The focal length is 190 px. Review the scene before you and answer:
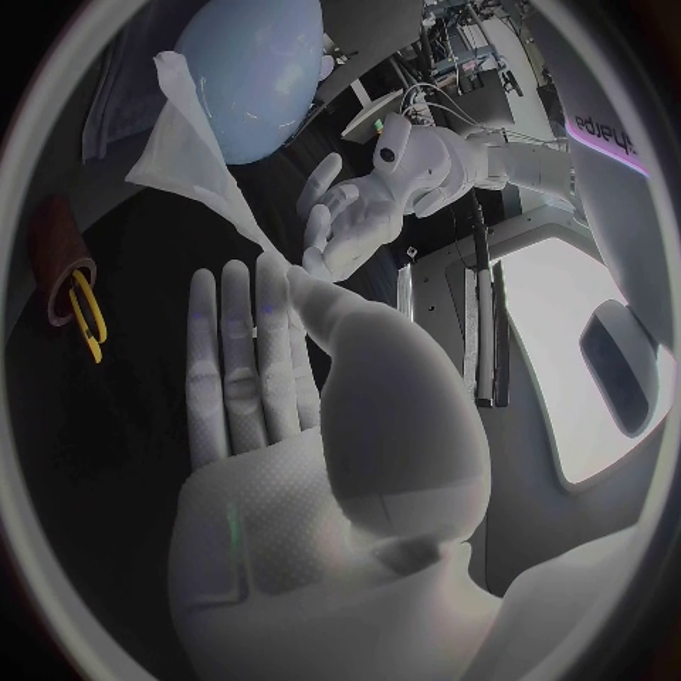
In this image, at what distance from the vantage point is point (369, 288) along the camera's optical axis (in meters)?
1.739

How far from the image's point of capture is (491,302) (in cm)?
47.0

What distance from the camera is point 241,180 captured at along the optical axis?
26.45 inches

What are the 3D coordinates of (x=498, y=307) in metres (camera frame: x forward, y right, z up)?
(0.444, 0.492, 0.079)

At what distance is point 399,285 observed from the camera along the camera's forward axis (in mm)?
2601

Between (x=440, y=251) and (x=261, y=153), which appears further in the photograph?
(x=440, y=251)

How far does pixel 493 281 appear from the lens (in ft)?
1.562

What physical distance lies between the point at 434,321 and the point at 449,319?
0.159 m

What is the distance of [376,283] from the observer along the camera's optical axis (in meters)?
1.939

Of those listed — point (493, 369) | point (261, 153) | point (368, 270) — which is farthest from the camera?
point (368, 270)

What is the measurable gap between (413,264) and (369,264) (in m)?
1.257

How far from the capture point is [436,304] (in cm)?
201.8

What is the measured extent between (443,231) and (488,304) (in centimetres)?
260.0

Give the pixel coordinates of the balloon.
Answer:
(256, 58)

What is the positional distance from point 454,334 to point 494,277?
54.53 inches

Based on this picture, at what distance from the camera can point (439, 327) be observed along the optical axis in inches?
72.20

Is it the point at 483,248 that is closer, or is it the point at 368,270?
the point at 483,248

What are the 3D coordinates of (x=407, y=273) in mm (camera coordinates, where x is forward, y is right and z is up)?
(2650, 1086, 799)
